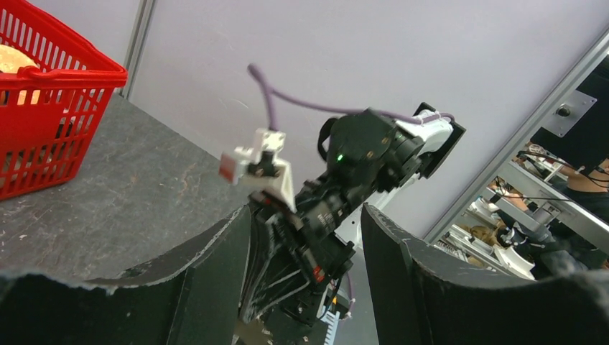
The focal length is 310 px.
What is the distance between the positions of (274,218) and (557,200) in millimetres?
881

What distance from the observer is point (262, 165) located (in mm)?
268

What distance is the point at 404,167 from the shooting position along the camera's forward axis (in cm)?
35.6

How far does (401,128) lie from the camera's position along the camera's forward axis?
40.1 cm

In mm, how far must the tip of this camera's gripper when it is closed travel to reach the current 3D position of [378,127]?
171

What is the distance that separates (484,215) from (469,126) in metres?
1.051

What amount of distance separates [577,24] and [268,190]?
79.2 cm

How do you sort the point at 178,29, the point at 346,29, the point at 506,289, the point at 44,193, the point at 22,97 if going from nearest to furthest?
the point at 506,289, the point at 22,97, the point at 44,193, the point at 346,29, the point at 178,29

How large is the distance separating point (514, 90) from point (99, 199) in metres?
0.926

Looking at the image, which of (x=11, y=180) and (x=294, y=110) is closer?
(x=11, y=180)

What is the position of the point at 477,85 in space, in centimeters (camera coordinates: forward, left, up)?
(74.1, -40.5, 21.2)

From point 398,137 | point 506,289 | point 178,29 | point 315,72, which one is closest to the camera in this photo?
point 506,289

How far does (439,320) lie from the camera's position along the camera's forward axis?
6.0 cm

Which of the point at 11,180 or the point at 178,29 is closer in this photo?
the point at 11,180

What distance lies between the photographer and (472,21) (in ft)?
2.306

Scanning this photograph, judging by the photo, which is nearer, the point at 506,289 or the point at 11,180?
the point at 506,289

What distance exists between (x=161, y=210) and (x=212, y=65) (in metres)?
0.458

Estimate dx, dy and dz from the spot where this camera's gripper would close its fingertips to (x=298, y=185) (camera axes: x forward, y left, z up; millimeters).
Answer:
(777, 31, -19)

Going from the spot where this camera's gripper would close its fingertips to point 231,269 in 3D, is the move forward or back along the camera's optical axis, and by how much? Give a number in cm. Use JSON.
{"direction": "back", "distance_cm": 4.0}

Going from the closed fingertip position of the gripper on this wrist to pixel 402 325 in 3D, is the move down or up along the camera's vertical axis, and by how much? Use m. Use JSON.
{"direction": "down", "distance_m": 0.022}

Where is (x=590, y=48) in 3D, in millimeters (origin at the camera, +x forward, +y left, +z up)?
(667, -610, 270)

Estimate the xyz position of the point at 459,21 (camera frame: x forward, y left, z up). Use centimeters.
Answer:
(70.9, -34.7, 35.1)

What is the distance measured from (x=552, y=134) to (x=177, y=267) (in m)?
1.048

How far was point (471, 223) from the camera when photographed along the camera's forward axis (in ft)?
5.382

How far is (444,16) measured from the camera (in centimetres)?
71.3

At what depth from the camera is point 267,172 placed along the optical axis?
0.273 meters

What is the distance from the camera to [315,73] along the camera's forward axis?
82.0 centimetres
